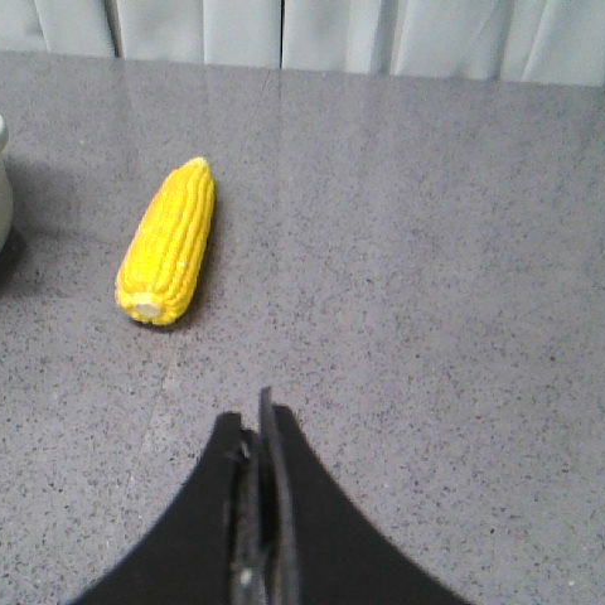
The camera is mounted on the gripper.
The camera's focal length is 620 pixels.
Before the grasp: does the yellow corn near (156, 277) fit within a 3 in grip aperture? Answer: Yep
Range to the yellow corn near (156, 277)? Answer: 15.3 in.
